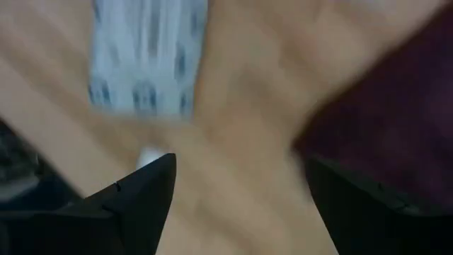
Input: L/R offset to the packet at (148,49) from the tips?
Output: 8.8 cm left
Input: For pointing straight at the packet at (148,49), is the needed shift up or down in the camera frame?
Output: up
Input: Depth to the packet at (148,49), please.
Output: ~22.6 cm
